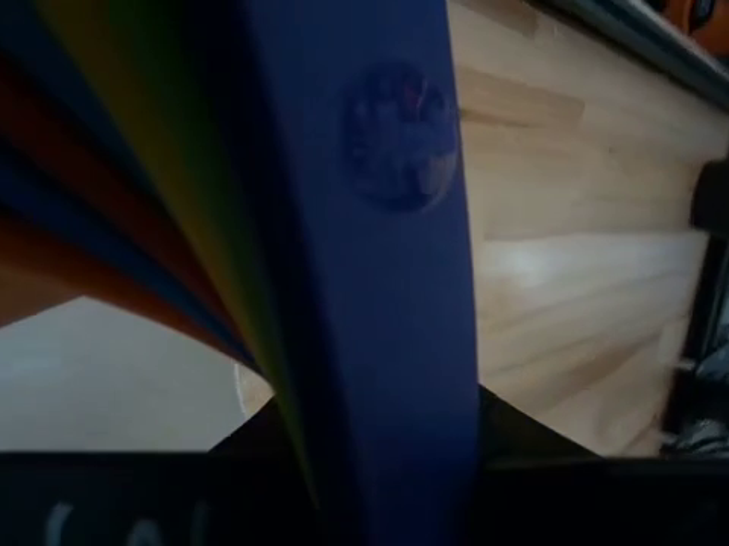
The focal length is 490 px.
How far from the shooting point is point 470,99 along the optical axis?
10.32 inches

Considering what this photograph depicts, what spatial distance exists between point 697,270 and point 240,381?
657 mm

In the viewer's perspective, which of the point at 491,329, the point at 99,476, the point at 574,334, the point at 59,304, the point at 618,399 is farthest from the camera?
the point at 618,399

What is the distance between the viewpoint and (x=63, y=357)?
14.5 centimetres

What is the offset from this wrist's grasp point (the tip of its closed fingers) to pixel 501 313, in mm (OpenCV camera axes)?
(86, 6, 216)

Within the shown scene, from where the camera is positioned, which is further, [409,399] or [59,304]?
[59,304]

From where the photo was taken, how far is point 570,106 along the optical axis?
339mm

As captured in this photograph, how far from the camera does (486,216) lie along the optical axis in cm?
29.3

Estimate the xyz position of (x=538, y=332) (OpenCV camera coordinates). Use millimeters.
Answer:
(127, 44, 368)

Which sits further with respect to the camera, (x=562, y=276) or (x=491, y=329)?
(x=562, y=276)

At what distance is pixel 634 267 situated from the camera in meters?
0.485

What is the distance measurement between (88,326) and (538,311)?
30.0 cm

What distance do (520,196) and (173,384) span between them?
23.6 cm

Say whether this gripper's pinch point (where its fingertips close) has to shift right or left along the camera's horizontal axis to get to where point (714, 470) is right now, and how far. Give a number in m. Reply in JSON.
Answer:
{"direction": "right", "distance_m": 0.023}

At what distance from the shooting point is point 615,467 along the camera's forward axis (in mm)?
37

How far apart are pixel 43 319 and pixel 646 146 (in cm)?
47.9

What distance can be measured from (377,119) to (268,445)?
4.1cm

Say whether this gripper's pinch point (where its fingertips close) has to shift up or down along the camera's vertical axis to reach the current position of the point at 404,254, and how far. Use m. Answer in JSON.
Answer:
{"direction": "up", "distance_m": 0.022}

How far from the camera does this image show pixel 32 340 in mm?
138

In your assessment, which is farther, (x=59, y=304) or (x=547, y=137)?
(x=547, y=137)

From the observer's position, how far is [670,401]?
68.0 centimetres

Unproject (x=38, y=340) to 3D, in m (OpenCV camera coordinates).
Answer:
(-0.097, 0.020, 0.139)

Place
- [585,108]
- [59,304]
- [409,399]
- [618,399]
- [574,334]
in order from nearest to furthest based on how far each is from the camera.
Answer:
[409,399]
[59,304]
[585,108]
[574,334]
[618,399]

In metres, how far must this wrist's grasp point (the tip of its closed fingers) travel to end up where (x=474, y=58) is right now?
0.205

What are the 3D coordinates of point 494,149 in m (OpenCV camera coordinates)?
(0.073, -0.070, 0.286)

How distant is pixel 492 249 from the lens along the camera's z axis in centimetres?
30.4

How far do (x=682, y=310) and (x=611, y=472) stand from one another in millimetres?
704
